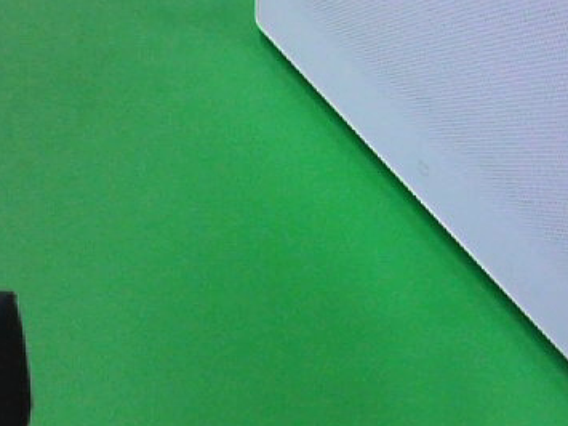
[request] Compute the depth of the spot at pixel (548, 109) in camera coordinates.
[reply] 12 in
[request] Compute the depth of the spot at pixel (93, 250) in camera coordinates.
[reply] 17 in
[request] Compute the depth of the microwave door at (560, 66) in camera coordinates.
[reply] 11 in
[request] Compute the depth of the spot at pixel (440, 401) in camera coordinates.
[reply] 15 in
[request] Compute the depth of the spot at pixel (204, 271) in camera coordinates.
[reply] 16 in
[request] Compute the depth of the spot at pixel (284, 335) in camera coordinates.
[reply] 15 in
